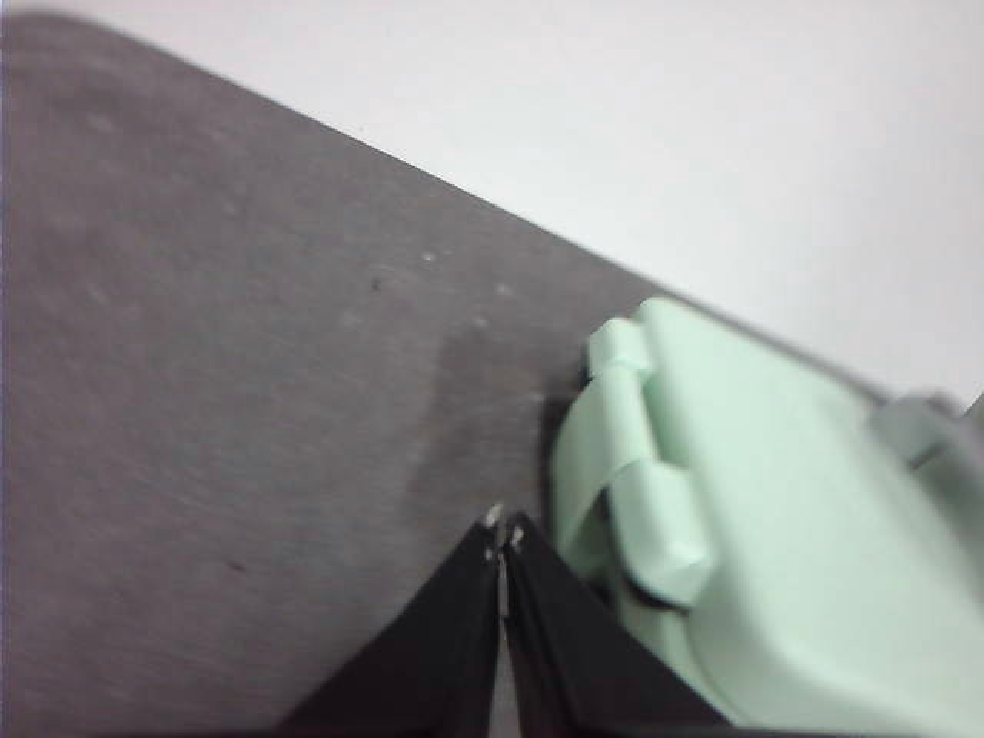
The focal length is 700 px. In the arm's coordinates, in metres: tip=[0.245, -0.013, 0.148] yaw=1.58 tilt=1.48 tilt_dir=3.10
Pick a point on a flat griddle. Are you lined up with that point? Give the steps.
Flat griddle: pixel (771, 540)
Going straight down, the gripper lands: below the image
Gap right in the image: about 0.118 m
Gap up in the image: about 0.093 m
Image right, in the arm's axes = (cos(yaw), sin(yaw)) = (cos(1.58), sin(1.58)) = (-0.009, 1.000)
Image up, in the arm's axes = (-sin(yaw), cos(yaw)) = (-1.000, -0.009)
Move = gap right * image right + gap up * image up = 0.118 * (-0.009, 1.000) + 0.093 * (-1.000, -0.009) = (-0.094, 0.117) m
Target = tip + move = (0.245, -0.013) + (-0.094, 0.117) = (0.151, 0.104) m
Length of the move = sqrt((-0.094)^2 + 0.117^2) = 0.150 m
Lined up (within 0.02 m)? 0.150 >= 0.02, so no
